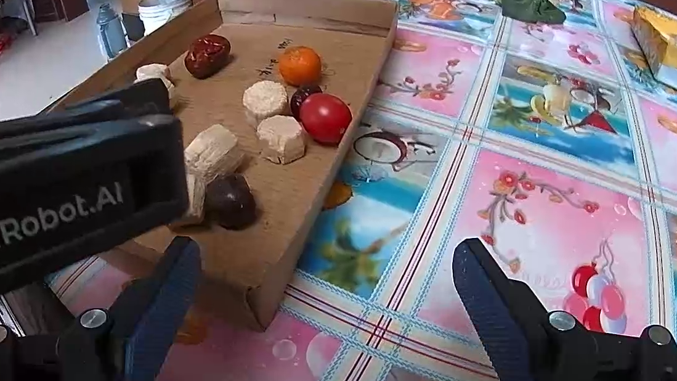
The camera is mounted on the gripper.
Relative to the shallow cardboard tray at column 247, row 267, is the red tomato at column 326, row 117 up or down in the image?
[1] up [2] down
1
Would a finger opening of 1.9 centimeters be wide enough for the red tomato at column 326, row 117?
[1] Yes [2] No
2
